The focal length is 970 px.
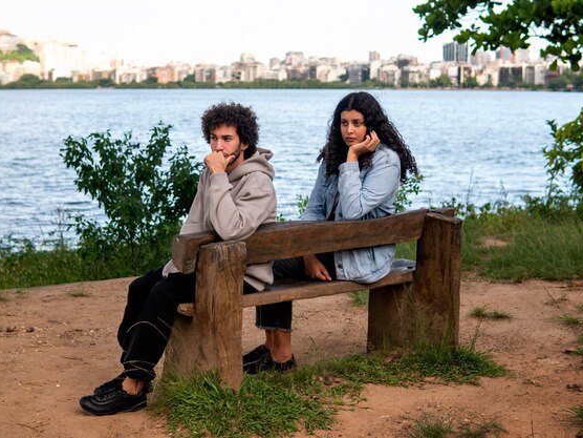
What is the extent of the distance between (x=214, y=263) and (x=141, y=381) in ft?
2.50

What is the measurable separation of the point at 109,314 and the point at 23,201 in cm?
1626

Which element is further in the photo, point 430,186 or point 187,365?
point 430,186

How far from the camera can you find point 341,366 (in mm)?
5366

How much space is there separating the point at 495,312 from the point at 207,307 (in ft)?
9.59

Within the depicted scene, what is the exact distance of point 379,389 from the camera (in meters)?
5.14

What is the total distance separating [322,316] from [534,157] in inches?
1277

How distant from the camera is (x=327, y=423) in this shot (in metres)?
4.61

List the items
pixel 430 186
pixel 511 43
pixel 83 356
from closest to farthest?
pixel 83 356, pixel 511 43, pixel 430 186

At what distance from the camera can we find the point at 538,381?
5429mm

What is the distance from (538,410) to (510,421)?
0.26 m

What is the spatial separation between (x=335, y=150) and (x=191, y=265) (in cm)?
124

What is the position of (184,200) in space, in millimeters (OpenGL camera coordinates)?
(-1033, 181, -9289)

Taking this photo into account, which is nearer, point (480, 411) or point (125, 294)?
point (480, 411)

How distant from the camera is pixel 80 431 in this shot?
4.59 metres

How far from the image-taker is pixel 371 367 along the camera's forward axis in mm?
5390

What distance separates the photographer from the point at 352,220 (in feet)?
17.1

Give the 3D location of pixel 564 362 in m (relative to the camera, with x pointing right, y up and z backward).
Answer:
(1.63, -0.86, -5.79)

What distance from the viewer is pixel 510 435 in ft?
14.8

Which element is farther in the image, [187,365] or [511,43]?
[511,43]

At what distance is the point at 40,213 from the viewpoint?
2041cm

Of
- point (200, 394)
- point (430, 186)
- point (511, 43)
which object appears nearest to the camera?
point (200, 394)

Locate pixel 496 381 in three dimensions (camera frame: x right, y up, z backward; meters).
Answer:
(1.14, -0.90, -5.38)
